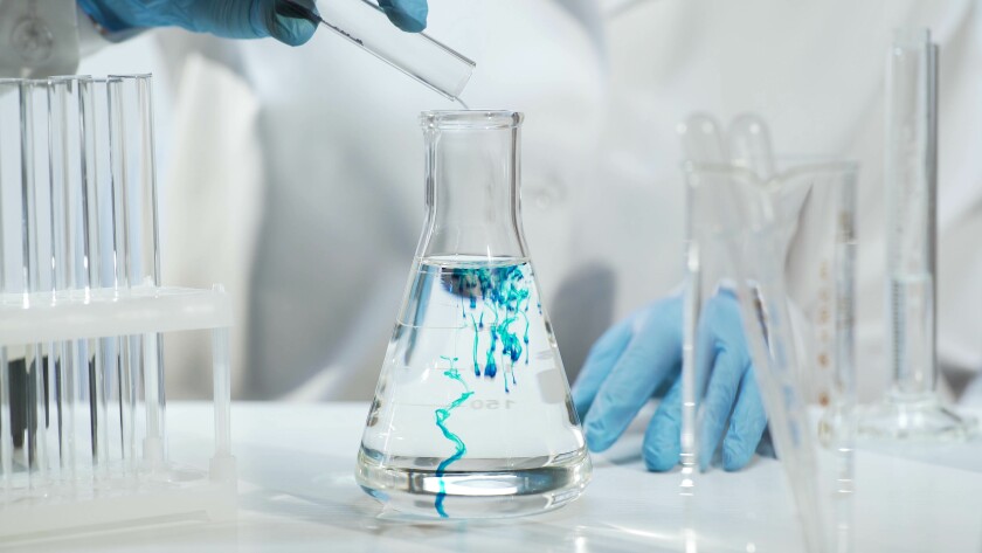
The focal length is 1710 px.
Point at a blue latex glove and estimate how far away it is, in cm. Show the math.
Position in the image: (659, 371)
Edge pixels: (580, 375), (758, 392)
Size in the image = √((758 - 580)² + (392 - 375)²) = 179 px
Real size ≈ 8.1 cm
Distance from the camera = focal length × real size / size in the image = 1710 × 8.1 / 179 = 77.4 cm
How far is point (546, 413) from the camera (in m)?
0.65
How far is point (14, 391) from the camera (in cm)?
65.4
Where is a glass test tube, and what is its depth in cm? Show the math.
Position in the image: (140, 240)
Edge pixels: (130, 75), (154, 464)
Size in the image = √((154 - 130)² + (464 - 75)²) = 390 px
Real size ≈ 15.5 cm
Distance from the camera = focal length × real size / size in the image = 1710 × 15.5 / 390 = 68.0 cm
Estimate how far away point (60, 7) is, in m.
0.77
